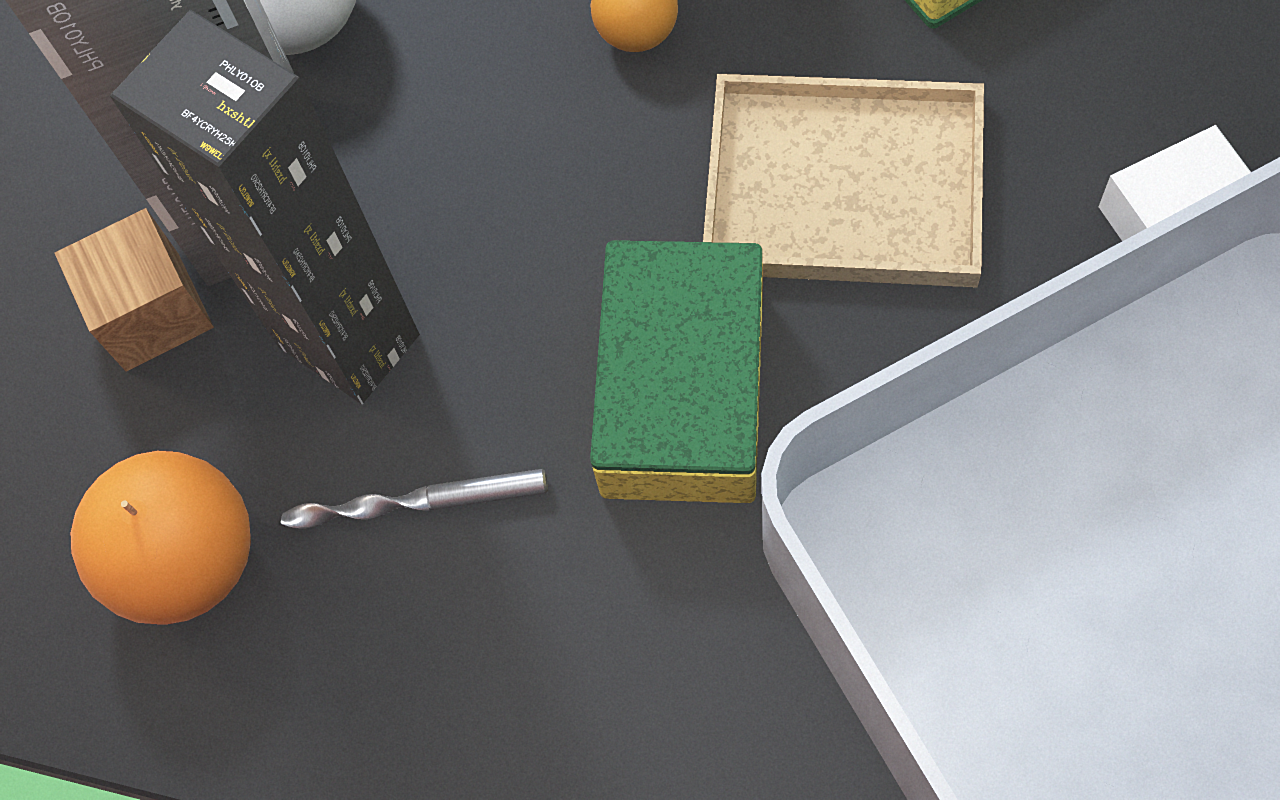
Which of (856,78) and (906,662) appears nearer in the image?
(906,662)

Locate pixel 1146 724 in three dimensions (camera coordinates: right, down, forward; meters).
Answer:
(0.187, 0.120, 0.614)

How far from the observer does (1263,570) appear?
63.3 cm

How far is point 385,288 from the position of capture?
648mm

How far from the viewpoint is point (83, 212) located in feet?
2.407

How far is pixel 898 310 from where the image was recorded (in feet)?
2.257

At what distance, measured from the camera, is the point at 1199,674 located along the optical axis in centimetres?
62.0

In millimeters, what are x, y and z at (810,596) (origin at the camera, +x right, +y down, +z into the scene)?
(61, 70, 592)

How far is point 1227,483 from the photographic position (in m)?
0.647

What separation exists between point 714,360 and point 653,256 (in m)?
0.051

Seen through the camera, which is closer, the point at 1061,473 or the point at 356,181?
the point at 1061,473

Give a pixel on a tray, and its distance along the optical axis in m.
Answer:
(850, 177), 0.709 m

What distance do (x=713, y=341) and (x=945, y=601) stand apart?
134mm

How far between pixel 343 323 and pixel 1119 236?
32.1 cm

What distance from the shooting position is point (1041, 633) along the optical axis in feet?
2.066

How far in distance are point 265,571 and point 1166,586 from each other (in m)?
0.352

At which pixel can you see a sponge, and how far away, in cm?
[678,372], 64.0 cm

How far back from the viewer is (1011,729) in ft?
2.025

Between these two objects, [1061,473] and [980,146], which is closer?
[1061,473]
